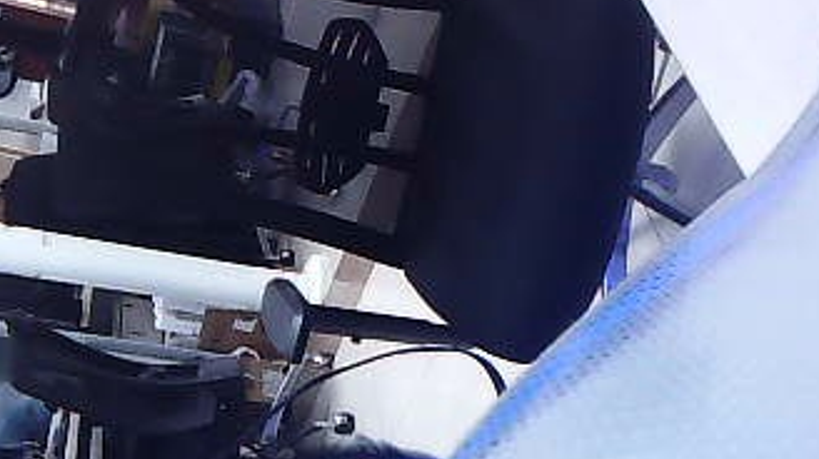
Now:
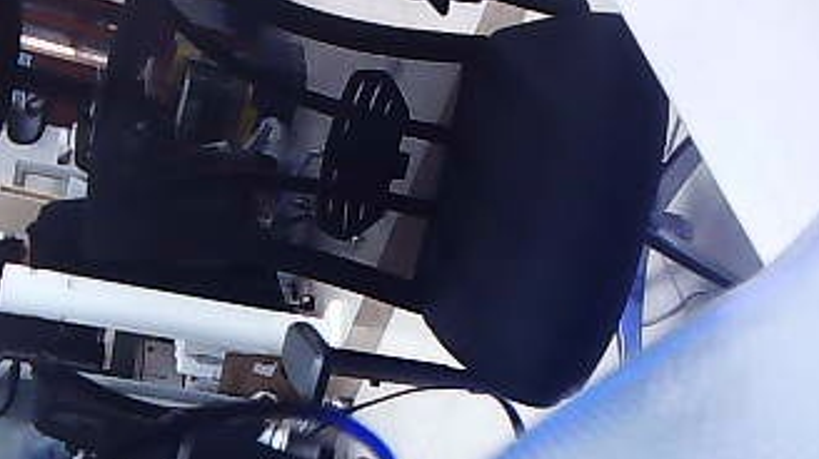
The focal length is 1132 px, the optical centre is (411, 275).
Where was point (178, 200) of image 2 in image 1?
[152, 155]
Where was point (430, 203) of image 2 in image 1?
[411, 156]
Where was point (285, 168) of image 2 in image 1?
[263, 121]
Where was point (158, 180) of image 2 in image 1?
[131, 134]
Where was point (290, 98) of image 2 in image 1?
[267, 49]
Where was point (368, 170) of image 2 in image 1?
[346, 122]
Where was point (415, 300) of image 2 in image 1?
[396, 255]
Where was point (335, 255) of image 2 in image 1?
[315, 210]
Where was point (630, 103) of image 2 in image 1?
[614, 49]
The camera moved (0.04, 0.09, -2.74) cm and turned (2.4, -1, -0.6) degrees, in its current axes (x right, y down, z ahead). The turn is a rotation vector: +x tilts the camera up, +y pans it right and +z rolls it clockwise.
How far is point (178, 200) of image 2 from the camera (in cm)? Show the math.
Same point in image 1: (152, 155)
Lens distortion: small
Corrected for the turn = (152, 155) rotated by (-2.4, 1, 0.6) degrees = (175, 201)
Parallax in x = 175 − 178 = -3 px, too small to triangulate
Estimated depth ≈ 167.8 cm
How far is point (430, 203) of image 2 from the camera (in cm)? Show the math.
Same point in image 1: (411, 156)
Lens distortion: small
Corrected for the turn = (411, 156) rotated by (-2.4, 1, 0.6) degrees = (432, 204)
Parallax in x = 432 − 430 = 2 px, too small to triangulate
Estimated depth ≈ 176.7 cm
